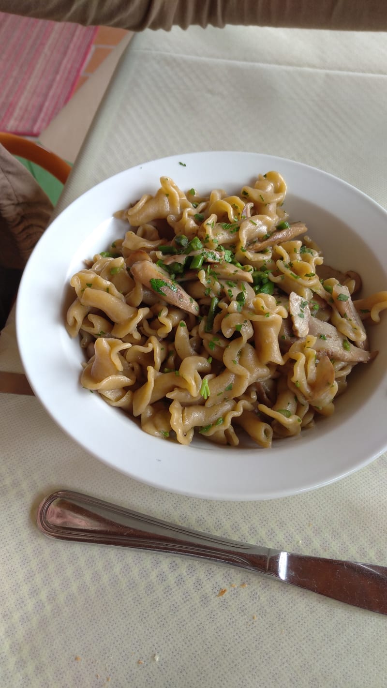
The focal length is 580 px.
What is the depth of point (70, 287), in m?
0.36
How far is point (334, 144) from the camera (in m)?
0.46
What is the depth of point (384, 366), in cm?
33.5
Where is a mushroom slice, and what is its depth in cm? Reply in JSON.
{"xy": [163, 286], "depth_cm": 34.3}
